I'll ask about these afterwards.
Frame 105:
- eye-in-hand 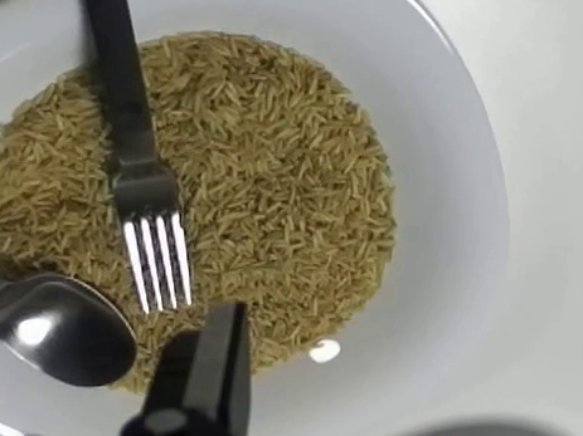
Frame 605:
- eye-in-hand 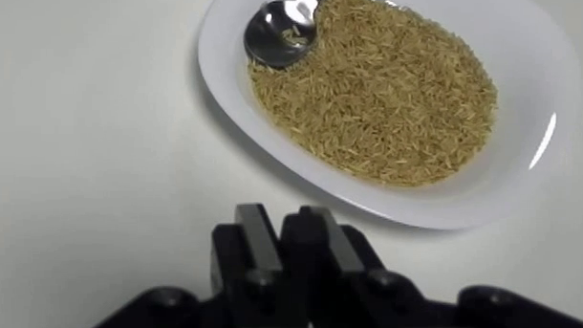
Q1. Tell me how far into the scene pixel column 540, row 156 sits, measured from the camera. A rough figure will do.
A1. 40 centimetres

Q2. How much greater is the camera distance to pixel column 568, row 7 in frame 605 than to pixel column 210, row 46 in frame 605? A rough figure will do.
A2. 14 centimetres

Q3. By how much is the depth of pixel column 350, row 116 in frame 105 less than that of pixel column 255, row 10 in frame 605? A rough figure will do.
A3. 12 centimetres

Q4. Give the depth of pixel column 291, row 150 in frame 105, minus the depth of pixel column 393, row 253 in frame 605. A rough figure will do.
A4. -7 centimetres

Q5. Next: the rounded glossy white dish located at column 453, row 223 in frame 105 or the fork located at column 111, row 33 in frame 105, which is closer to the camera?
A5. the fork

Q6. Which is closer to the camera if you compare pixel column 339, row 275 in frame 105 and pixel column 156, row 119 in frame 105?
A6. pixel column 156, row 119 in frame 105

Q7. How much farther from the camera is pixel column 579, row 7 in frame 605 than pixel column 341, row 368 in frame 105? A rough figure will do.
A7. 17 centimetres

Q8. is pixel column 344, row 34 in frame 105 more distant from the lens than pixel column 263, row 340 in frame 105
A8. nope

